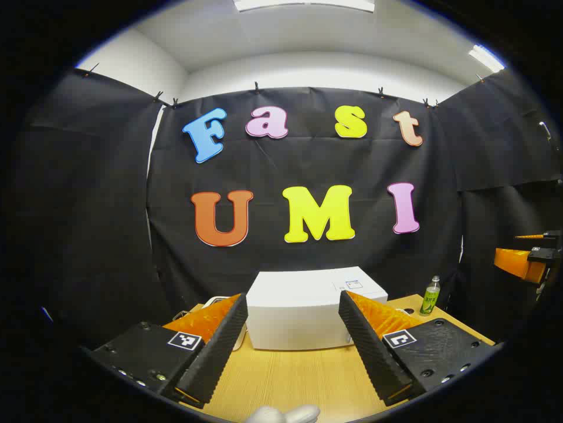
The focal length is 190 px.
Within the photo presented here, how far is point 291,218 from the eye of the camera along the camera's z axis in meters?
0.843

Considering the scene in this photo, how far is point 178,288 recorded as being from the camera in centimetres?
79.5

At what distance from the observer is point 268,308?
0.404 metres

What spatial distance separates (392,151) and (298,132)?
1.661 ft

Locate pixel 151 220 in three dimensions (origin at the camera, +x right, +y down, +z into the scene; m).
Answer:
(-0.653, 0.044, 0.770)

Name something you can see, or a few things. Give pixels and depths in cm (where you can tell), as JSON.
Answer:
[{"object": "green bottle", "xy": [430, 295], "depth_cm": 44.9}, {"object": "wooden table", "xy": [297, 376]}, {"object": "white microwave", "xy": [297, 308], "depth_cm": 39.7}]

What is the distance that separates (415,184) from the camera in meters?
0.778

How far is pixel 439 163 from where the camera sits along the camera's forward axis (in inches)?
28.78

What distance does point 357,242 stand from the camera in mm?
825

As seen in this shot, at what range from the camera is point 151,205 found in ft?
2.547

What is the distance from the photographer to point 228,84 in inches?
34.59

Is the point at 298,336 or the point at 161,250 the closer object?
the point at 298,336

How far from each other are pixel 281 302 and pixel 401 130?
1.101 m

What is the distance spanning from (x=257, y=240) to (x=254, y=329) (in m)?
0.473

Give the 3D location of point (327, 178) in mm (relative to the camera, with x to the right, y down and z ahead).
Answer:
(215, -175, 849)

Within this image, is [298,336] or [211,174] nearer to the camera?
[298,336]

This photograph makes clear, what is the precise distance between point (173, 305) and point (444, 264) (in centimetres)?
152.6
